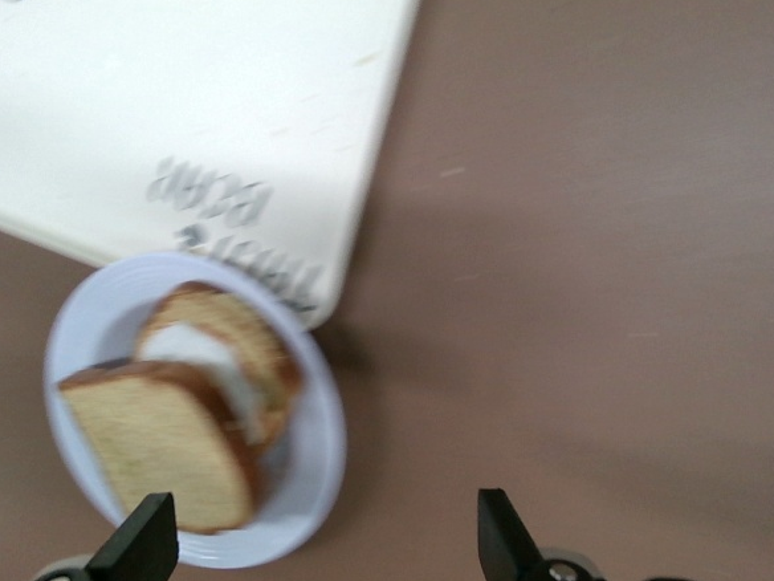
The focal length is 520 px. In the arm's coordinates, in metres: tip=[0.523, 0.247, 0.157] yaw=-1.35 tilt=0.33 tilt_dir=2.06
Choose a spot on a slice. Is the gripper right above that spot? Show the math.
Slice: pixel (161, 427)
Where the gripper would land: (424, 357)
Error right in the picture ≈ -0.132 m
Error up in the picture ≈ -0.029 m
Picture right, in the arm's axes = (cos(yaw), sin(yaw)) = (cos(-1.35), sin(-1.35)) = (0.219, -0.976)
Picture up, in the arm's axes = (-sin(yaw), cos(yaw)) = (0.976, 0.219)
Move = error right × picture right + error up × picture up = -0.132 × (0.219, -0.976) + (-0.029) × (0.976, 0.219) = (-0.057, 0.122) m
Goal = tip + move = (0.523, 0.247) + (-0.057, 0.122) = (0.466, 0.369) m
Length of the move = √((-0.057)² + 0.122²) = 0.135 m
Lined up (within 0.02 m)? 0.135 ≥ 0.02, so no
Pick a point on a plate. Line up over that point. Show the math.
Plate: pixel (98, 321)
Where the gripper would land: (424, 357)
Error right in the picture ≈ -0.215 m
Error up in the picture ≈ 0.018 m
Picture right, in the arm's axes = (cos(yaw), sin(yaw)) = (cos(-1.35), sin(-1.35)) = (0.219, -0.976)
Picture up, in the arm's axes = (-sin(yaw), cos(yaw)) = (0.976, 0.219)
Move = error right × picture right + error up × picture up = -0.215 × (0.219, -0.976) + 0.018 × (0.976, 0.219) = (-0.030, 0.214) m
Goal = tip + move = (0.523, 0.247) + (-0.030, 0.214) = (0.493, 0.461) m
Length of the move = √((-0.030)² + 0.214²) = 0.216 m
Lined up already (within 0.02 m)? 0.216 ≥ 0.02, so no
